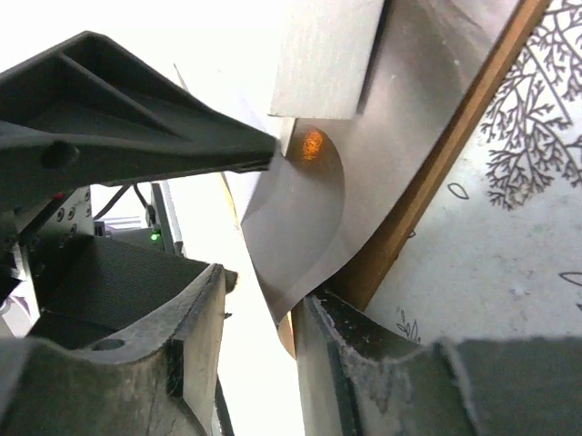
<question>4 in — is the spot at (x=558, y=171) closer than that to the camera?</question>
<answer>Yes</answer>
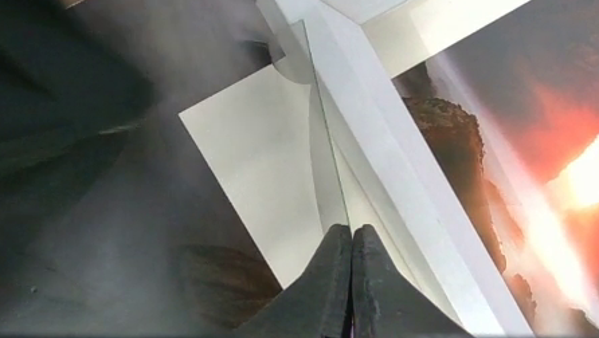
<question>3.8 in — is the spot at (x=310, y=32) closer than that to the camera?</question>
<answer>No</answer>
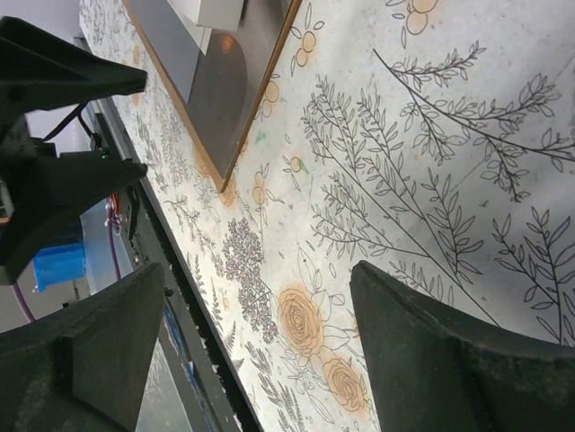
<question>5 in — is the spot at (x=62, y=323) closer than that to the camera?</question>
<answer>Yes</answer>
